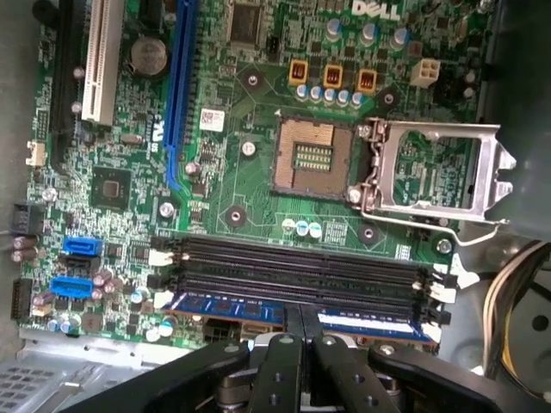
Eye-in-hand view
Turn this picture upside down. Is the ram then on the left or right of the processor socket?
Right.

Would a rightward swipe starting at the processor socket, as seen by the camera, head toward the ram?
No.

